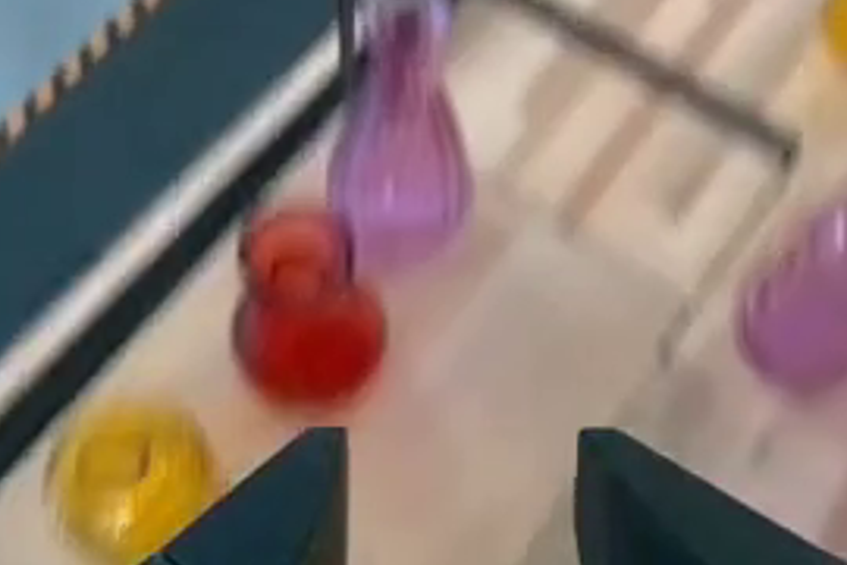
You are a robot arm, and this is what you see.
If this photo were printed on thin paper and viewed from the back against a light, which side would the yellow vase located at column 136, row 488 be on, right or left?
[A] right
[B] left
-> [A] right
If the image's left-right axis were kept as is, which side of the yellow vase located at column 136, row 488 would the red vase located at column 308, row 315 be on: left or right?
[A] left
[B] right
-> [B] right
